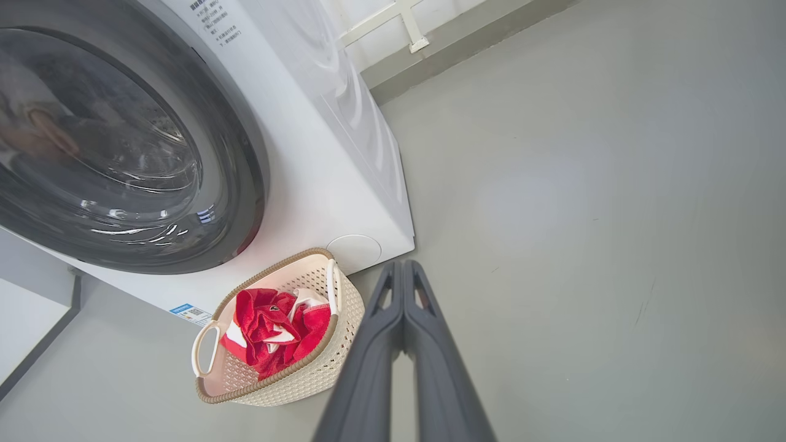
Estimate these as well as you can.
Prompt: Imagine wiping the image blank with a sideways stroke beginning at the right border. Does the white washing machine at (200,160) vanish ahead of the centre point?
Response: no

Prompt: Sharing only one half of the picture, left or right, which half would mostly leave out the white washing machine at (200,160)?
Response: right

